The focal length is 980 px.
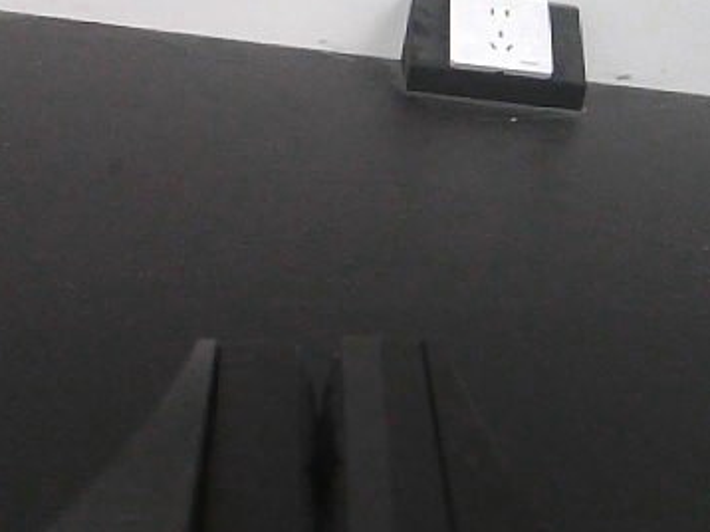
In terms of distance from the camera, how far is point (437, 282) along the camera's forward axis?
0.519 metres

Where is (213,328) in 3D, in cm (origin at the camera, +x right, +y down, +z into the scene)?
(-6.5, 2.8, 45.1)

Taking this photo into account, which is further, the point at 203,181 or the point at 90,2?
the point at 90,2

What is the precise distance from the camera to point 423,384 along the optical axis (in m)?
0.108

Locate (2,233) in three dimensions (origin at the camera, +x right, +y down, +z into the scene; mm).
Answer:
(-181, -17, 500)

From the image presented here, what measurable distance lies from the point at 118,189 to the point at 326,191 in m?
0.125

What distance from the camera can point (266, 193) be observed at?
1.919ft

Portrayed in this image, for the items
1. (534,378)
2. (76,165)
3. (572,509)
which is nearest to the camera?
(572,509)

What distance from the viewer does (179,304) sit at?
1.522ft

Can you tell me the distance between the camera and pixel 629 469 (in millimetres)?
408

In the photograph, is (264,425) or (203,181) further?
(203,181)

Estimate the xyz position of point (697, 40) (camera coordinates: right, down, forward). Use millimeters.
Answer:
(300, -198, 862)

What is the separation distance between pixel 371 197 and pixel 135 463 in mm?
510

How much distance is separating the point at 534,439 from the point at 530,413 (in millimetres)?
17

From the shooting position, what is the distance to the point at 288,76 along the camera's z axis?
2.559 feet

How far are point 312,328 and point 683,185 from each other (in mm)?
341

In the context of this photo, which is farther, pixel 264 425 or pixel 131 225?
pixel 131 225

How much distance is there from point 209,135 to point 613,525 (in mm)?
380

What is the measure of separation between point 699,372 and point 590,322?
0.181 feet

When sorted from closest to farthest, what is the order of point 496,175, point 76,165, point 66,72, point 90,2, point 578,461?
1. point 578,461
2. point 76,165
3. point 496,175
4. point 66,72
5. point 90,2

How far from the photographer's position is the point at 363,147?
2.201ft

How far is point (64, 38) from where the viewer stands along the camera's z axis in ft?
2.585

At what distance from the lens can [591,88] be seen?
0.860 metres
